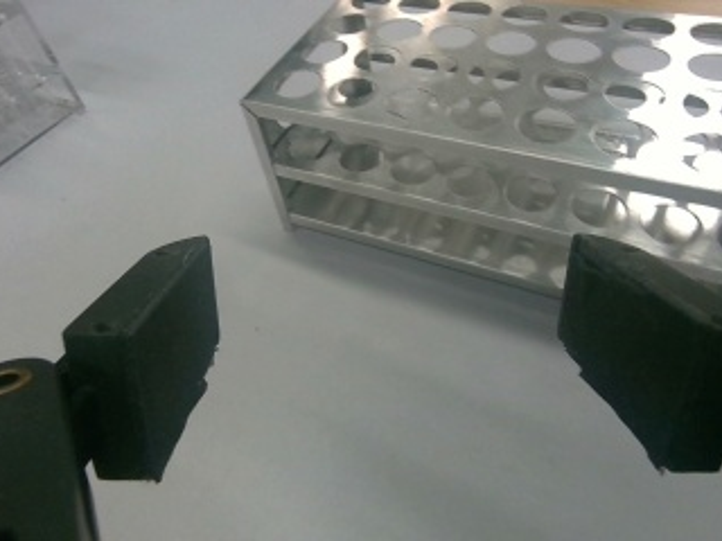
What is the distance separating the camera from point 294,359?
198 millimetres

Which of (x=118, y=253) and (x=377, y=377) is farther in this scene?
(x=118, y=253)

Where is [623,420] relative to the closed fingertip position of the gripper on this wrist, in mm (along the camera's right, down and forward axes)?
(38, 19, -28)

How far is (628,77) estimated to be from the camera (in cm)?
16.9

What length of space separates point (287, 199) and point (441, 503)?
0.463 feet

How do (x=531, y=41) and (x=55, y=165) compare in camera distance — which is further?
(x=55, y=165)

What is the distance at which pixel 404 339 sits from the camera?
19.9 cm

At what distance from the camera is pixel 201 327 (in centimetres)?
9.1

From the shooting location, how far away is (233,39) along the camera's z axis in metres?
0.376

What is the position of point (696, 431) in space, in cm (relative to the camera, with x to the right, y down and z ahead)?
(5.0, 2.4, 7.3)

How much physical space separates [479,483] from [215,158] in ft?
0.725

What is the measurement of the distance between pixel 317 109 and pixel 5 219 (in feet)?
0.677

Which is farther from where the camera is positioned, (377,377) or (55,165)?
(55,165)

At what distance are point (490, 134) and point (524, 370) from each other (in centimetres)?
8.8

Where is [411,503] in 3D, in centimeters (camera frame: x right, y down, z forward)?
(1.7, 7.6, 16.0)

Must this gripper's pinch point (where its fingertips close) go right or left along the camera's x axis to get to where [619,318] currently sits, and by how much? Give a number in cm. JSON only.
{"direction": "right", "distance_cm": 3.7}

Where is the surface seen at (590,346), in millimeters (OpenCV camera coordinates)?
(43, 14, 92)

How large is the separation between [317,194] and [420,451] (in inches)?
4.89

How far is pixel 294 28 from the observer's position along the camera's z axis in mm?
376

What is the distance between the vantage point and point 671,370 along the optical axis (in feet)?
0.244

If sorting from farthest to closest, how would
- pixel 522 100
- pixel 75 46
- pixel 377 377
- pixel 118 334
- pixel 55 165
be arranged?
1. pixel 75 46
2. pixel 55 165
3. pixel 377 377
4. pixel 522 100
5. pixel 118 334

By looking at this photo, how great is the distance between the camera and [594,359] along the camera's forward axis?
0.301 feet

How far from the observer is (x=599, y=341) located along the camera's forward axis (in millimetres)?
90

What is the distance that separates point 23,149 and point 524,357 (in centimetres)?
32.3

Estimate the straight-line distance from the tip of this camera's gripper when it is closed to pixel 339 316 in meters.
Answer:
0.098

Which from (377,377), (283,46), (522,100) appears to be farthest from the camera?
(283,46)

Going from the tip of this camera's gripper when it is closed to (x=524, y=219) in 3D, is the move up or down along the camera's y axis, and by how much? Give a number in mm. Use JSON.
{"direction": "up", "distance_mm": 24}
